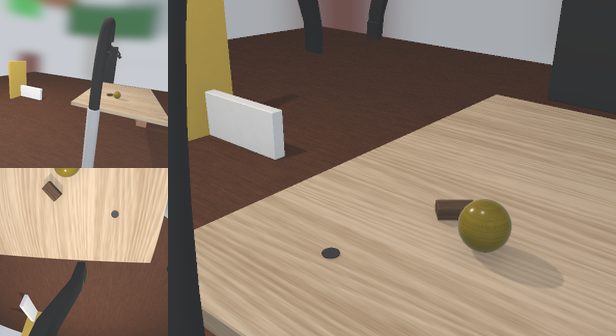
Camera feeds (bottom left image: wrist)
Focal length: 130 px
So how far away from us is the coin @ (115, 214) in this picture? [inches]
The depth is 14.3 in.

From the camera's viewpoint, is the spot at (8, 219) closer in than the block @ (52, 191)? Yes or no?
No

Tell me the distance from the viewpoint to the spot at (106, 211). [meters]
Approximately 0.363 m.

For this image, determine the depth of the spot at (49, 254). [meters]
Close to 0.485 m.

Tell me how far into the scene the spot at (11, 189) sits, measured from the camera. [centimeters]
About 35.2 cm.

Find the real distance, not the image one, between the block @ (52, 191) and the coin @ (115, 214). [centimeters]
About 20.1 cm, straight-line.

